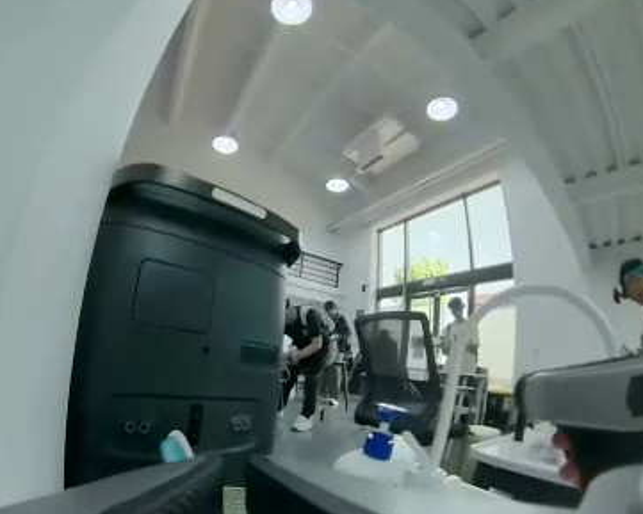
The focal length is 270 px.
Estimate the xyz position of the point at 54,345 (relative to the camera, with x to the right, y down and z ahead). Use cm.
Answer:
(-29.8, 8.9, 19.2)

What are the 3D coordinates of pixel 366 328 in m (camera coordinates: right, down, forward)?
(0.253, 0.379, 1.482)

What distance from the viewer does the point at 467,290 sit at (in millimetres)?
5304

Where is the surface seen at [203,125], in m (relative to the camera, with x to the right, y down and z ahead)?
(-2.475, -3.175, 5.718)

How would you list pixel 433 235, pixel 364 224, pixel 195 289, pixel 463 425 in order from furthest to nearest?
1. pixel 364 224
2. pixel 433 235
3. pixel 463 425
4. pixel 195 289

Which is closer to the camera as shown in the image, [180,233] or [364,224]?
[180,233]

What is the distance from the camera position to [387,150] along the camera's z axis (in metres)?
6.01

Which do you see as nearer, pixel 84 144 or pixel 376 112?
pixel 84 144

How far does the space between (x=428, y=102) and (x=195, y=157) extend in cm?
474.4

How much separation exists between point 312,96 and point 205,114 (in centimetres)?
234.1

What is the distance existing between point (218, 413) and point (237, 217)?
1.370 feet

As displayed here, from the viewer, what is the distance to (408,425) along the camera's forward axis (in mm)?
1132

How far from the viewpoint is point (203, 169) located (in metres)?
5.60

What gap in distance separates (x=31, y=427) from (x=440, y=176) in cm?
649.2

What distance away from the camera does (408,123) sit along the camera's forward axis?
5471mm

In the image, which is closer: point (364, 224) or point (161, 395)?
point (161, 395)

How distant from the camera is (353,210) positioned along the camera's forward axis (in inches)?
295.39

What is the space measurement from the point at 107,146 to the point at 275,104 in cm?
582.6

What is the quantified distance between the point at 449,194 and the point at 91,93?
6447 millimetres

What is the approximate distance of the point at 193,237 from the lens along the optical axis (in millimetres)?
502

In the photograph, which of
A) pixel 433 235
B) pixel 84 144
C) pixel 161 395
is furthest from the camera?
pixel 433 235

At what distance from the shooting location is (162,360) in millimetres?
393

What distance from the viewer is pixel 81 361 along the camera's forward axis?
293 mm
